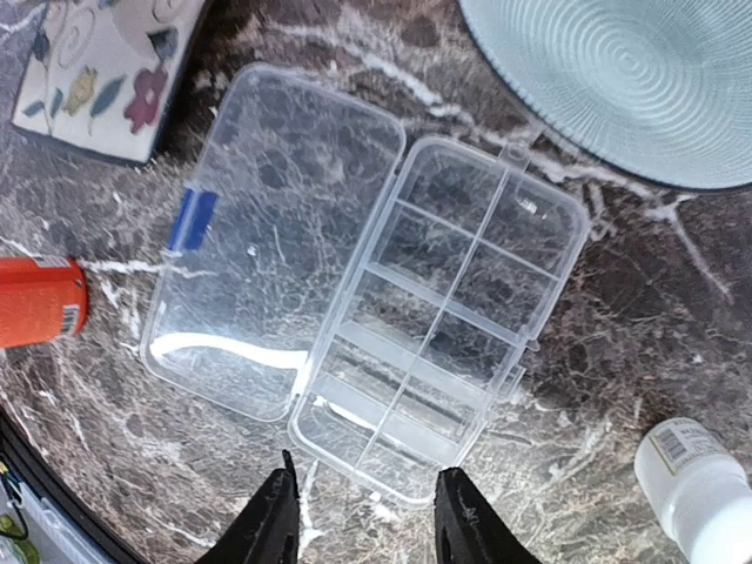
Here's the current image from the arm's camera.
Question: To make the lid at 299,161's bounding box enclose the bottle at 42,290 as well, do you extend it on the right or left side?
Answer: Left

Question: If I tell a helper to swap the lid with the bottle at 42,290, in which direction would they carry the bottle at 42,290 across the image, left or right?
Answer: Right

